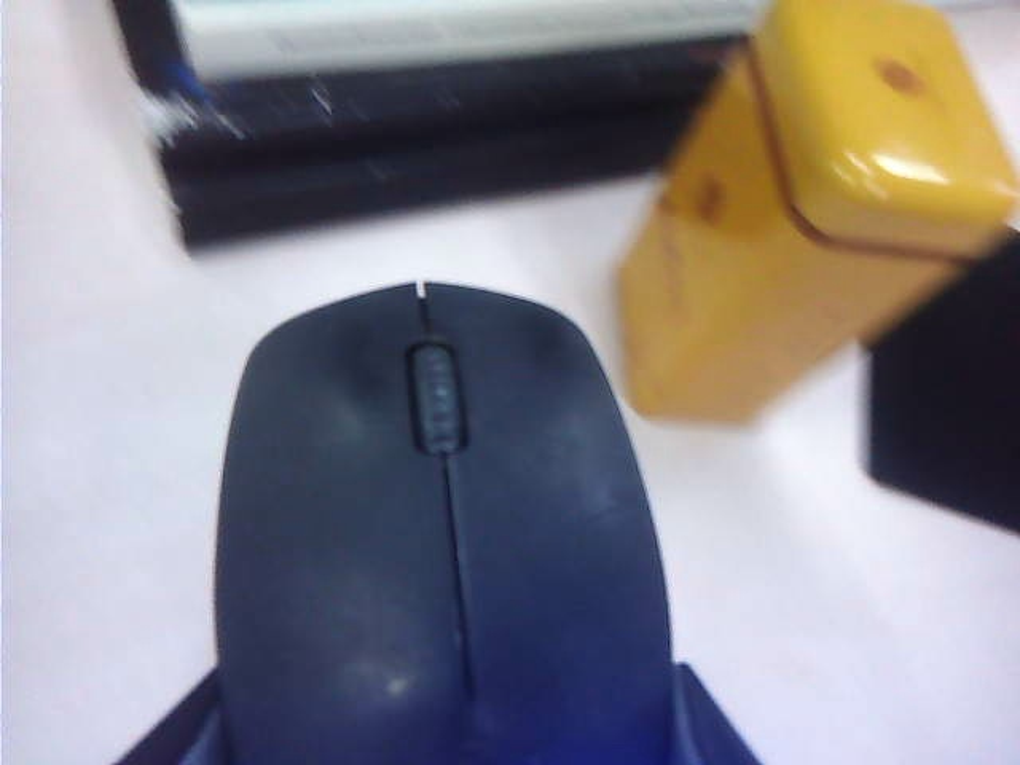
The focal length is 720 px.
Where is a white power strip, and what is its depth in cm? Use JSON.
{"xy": [235, 39], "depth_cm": 24.0}
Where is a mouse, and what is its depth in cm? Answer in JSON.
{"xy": [440, 585], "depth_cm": 8.8}
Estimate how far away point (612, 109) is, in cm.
31.1
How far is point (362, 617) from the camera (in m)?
0.09
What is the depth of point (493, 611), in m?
0.09
